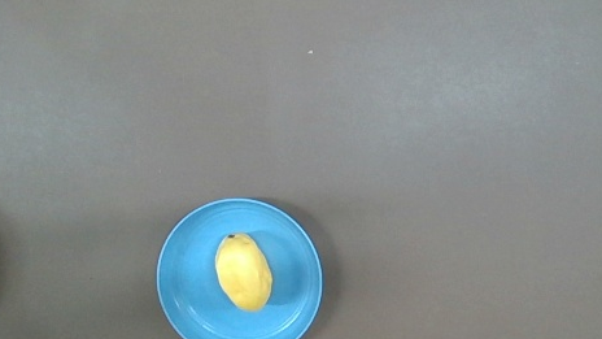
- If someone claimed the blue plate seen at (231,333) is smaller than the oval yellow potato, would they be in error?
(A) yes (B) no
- (A)
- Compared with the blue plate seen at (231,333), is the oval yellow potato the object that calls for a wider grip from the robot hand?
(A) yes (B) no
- (B)
